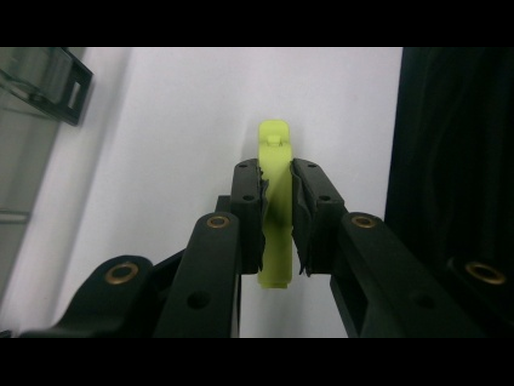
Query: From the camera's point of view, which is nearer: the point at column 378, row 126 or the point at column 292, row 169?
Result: point at column 292, row 169
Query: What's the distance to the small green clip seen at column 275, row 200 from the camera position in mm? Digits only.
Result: 98
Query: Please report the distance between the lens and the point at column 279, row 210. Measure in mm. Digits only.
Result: 98
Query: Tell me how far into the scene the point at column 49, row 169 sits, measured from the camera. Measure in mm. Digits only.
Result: 123
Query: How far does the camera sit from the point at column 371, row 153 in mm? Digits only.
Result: 134
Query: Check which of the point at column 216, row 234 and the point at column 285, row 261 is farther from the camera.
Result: point at column 285, row 261
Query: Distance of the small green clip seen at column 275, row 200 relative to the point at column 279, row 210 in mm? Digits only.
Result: 4
